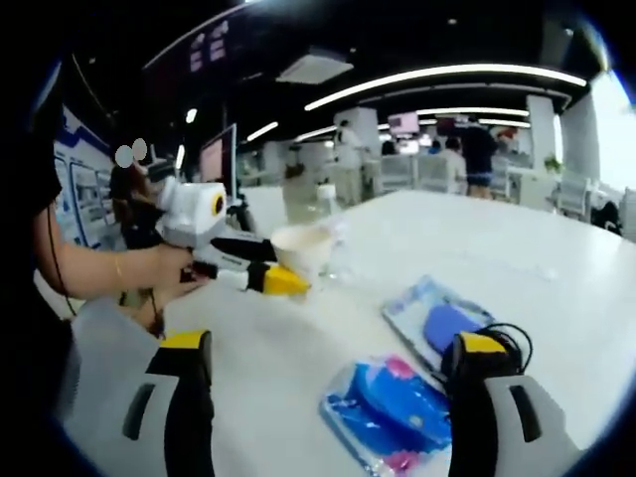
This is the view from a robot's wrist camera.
[request] depth from camera for the spot at pixel column 342, row 320
[1] 30.2 cm
[2] 14.0 cm
[3] 20.5 cm
[reply] [1]
[request] Could you estimate how far the spot at pixel column 209, row 156 is from the camera?
[1] 302.3 cm
[2] 30.4 cm
[3] 65.3 cm
[4] 140.5 cm
[reply] [3]
[request] Okay, the spot at pixel column 233, row 382 versus the spot at pixel column 311, row 175: which one's closer to the camera?
[1] the spot at pixel column 311, row 175
[2] the spot at pixel column 233, row 382
[reply] [2]
[request] nearer the camera? the spot at pixel column 222, row 172 or the spot at pixel column 454, row 159
[1] the spot at pixel column 222, row 172
[2] the spot at pixel column 454, row 159
[reply] [1]
[request] Say the depth of the spot at pixel column 396, row 105.
[1] 271.0 cm
[2] 634.2 cm
[3] 970.3 cm
[4] 414.6 cm
[reply] [4]
[request] I'm wondering how far the spot at pixel column 342, row 320 is from the spot at pixel column 311, row 175.
[1] 262.3 cm
[2] 497.1 cm
[reply] [2]
